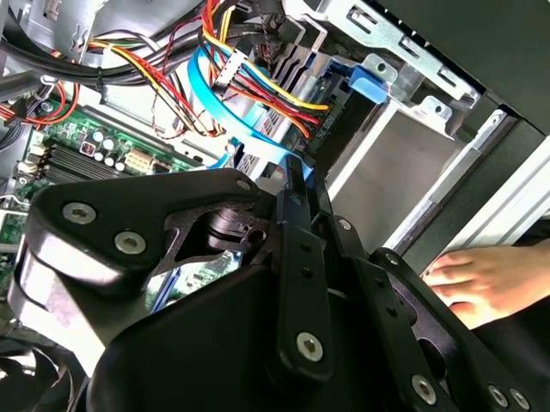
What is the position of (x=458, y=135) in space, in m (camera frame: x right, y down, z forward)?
(0.085, -0.032, 0.156)

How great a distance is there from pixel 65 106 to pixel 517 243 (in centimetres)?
51.6

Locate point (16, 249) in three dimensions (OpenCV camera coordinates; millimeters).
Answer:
(-234, 41, 306)

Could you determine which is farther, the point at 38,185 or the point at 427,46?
the point at 38,185

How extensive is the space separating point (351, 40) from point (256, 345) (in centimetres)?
13.7

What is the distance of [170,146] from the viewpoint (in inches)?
11.87

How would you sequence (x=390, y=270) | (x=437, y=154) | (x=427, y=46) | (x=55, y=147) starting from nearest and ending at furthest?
(x=390, y=270), (x=427, y=46), (x=437, y=154), (x=55, y=147)

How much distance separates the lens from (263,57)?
254 millimetres

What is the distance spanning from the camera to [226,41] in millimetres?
210

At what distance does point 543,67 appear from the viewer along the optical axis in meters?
0.140

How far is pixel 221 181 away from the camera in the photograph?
0.357 ft

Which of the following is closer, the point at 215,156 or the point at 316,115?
the point at 316,115

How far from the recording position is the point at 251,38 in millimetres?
215

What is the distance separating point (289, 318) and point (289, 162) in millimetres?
88

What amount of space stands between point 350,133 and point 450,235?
7.5 centimetres

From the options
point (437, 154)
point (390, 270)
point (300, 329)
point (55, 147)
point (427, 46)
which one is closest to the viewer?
point (300, 329)

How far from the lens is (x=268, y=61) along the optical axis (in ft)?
0.832

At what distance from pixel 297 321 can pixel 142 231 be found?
0.129ft

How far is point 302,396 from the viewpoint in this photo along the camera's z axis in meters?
0.063

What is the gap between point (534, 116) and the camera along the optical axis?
0.491 ft

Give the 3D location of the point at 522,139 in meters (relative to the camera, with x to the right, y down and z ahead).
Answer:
(0.114, -0.030, 0.154)

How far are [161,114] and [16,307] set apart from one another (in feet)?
0.770
